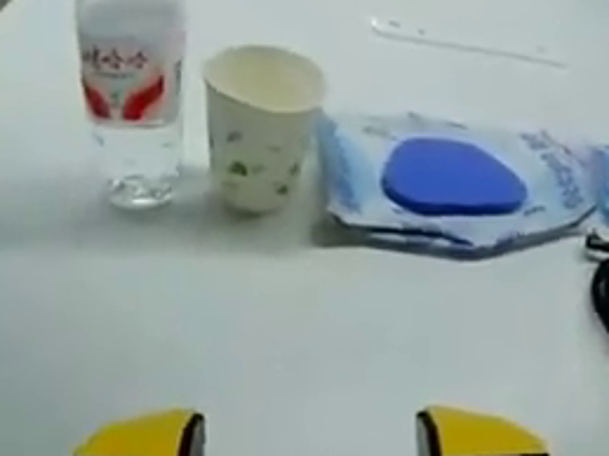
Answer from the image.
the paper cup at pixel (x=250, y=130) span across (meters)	0.05
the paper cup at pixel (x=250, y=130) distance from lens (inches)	10
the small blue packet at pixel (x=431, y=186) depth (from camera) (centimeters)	33
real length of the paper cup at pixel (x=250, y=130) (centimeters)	10
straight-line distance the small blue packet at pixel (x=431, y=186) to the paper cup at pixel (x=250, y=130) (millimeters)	139
